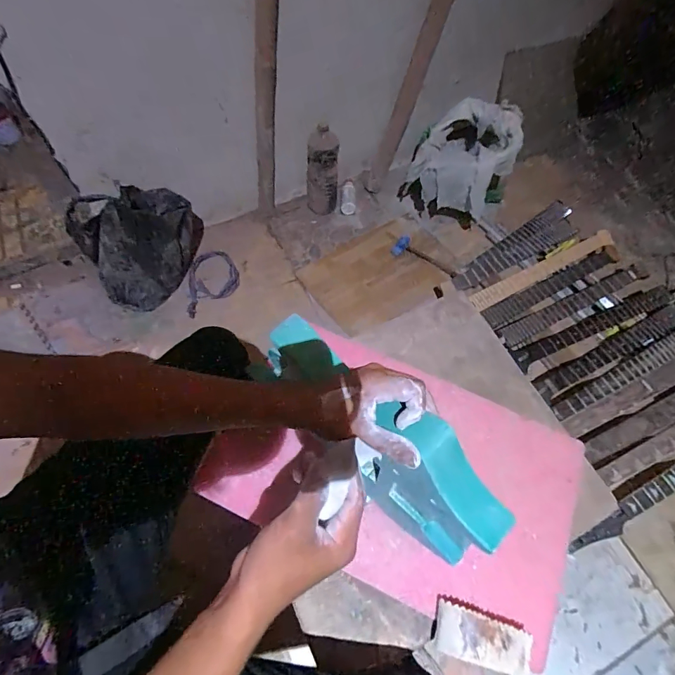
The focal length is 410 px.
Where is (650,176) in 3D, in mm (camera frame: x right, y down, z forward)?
(1092, -560, 1444)

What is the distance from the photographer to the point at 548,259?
1.254 metres

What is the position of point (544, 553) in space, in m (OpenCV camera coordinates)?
(0.303, 0.316, 0.605)

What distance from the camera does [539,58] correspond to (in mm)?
1312

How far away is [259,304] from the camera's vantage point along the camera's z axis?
4.131ft

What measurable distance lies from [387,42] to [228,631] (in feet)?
4.372

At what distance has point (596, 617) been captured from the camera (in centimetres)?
91.0

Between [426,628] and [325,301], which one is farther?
[325,301]

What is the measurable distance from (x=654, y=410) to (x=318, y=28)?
1.287 meters

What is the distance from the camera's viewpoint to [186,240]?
1.130 meters

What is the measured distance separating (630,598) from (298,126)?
1.474m

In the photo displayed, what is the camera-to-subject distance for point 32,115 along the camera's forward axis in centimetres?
97.7

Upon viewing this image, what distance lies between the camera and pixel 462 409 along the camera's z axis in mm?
689

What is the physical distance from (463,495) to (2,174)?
1.717 meters

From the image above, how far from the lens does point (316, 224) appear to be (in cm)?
138.2

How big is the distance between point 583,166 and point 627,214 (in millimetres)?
238

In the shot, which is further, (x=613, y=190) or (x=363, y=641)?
(x=613, y=190)

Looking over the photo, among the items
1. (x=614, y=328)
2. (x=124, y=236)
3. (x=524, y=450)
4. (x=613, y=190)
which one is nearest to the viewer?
(x=524, y=450)

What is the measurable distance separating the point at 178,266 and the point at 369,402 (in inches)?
37.39

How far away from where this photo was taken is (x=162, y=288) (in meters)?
1.184

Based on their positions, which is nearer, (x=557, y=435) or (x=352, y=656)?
(x=352, y=656)

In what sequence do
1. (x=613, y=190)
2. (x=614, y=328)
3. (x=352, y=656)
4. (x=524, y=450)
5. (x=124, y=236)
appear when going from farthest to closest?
(x=613, y=190)
(x=614, y=328)
(x=124, y=236)
(x=524, y=450)
(x=352, y=656)

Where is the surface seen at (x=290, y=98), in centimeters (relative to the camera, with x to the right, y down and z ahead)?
(-13.6, -68.3, 118.4)
